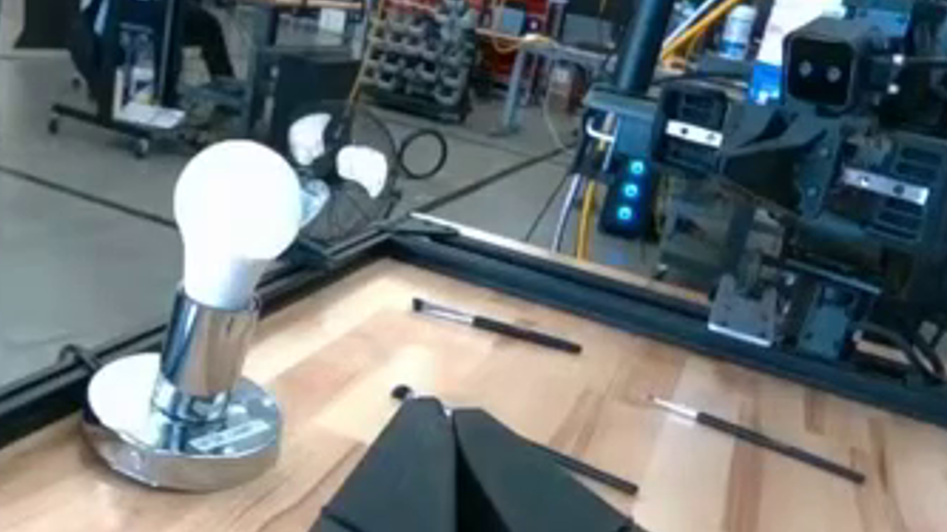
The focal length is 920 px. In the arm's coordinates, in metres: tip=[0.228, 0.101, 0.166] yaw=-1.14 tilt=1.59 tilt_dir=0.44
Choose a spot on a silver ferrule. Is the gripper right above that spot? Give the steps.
Silver ferrule: at (211, 331)
Where the gripper would land: below the picture
Offset right in the picture ≈ -0.063 m
Offset up in the picture ≈ 0.260 m
Picture right, in the arm's axes = (cos(yaw), sin(yaw)) = (cos(-1.14), sin(-1.14)) = (0.418, -0.909)
Picture up, in the arm's axes = (-sin(yaw), cos(yaw)) = (0.909, 0.418)
Move = offset right · picture right + offset up · picture up = -0.063 · (0.418, -0.909) + 0.260 · (0.909, 0.418) = (0.210, 0.166) m
New position = tip + move = (0.228, 0.101) + (0.210, 0.166) = (0.438, 0.267) m
Length of the move = √(0.210² + 0.166²) = 0.268 m
Lined up (within 0.02 m)? 0.268 ≥ 0.02, so no
